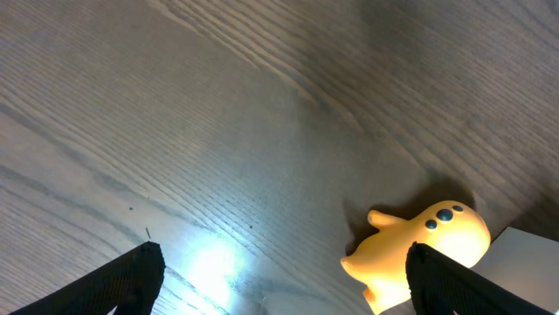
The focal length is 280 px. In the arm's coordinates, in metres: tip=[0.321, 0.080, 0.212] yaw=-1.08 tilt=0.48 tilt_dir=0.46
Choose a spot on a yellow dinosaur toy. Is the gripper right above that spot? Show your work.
Yellow dinosaur toy: at (449, 227)
Going straight down, the gripper lands at: (277, 192)
Error right in the image ≈ 0.158 m
Error up in the image ≈ -0.025 m
Image right, in the arm's axes = (cos(yaw), sin(yaw)) = (cos(-1.08), sin(-1.08)) = (0.471, -0.882)
Image up, in the arm's axes = (-sin(yaw), cos(yaw)) = (0.882, 0.471)
Move = error right × image right + error up × image up = 0.158 × (0.471, -0.882) + (-0.025) × (0.882, 0.471) = (0.052, -0.151) m
Target = tip + move = (0.321, 0.080) + (0.052, -0.151) = (0.373, -0.071) m
Length of the move = √(0.052² + (-0.151)²) = 0.160 m
Lined up (within 0.02 m)? 0.160 ≥ 0.02, so no
